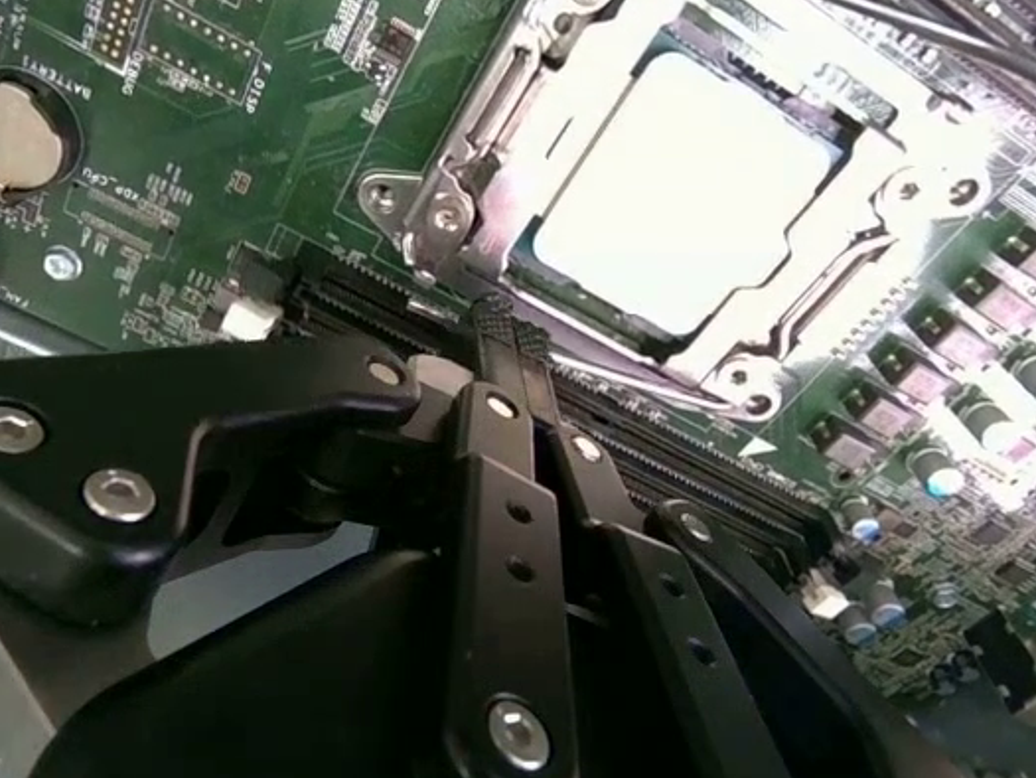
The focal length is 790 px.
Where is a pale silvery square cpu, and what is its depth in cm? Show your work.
Location: (683, 182)
Opposite edges: (617, 306), (758, 97)
Apparent span = sqrt((758 - 617)^2 + (306 - 97)^2) = 252 px
Real span ≈ 4.4 cm
Distance = focal length * real span / apparent span = 790 * 4.4 / 252 = 13.8 cm
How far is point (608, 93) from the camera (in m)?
0.132
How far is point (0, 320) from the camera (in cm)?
16.8
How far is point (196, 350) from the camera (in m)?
0.096
